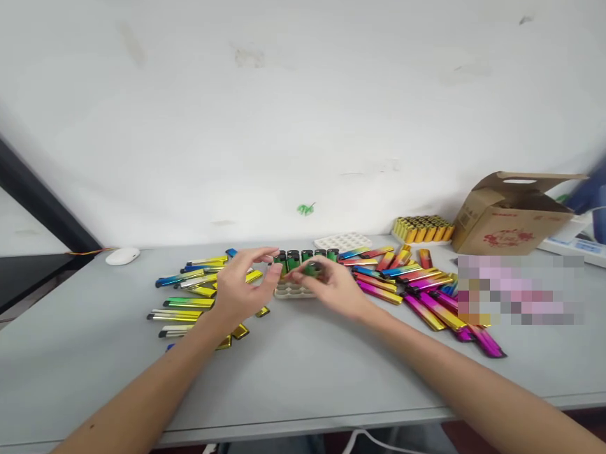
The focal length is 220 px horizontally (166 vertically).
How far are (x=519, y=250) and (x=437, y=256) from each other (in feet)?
0.52

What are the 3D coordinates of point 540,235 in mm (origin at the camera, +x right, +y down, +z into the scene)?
(440, 20, 411)

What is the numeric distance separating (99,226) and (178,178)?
250 mm

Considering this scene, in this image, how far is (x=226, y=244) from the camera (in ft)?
1.74

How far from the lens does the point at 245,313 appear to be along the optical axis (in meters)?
0.26

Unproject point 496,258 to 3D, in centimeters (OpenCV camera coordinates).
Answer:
(47.5, 10.3, 54.3)

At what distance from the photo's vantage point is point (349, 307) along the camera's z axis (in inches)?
10.36

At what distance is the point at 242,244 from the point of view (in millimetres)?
532

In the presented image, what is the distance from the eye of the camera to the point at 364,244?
1.685 feet

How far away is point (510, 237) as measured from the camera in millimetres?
430

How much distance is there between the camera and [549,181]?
0.41 m

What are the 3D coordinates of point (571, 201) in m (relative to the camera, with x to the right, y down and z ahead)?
(0.638, -0.082, 0.528)

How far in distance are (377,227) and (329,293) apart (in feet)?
1.09

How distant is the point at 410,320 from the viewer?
326 millimetres

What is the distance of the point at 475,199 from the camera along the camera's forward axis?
0.44 m

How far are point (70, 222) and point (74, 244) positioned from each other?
78 mm

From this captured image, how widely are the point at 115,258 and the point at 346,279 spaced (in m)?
0.49

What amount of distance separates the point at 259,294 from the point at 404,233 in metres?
0.38
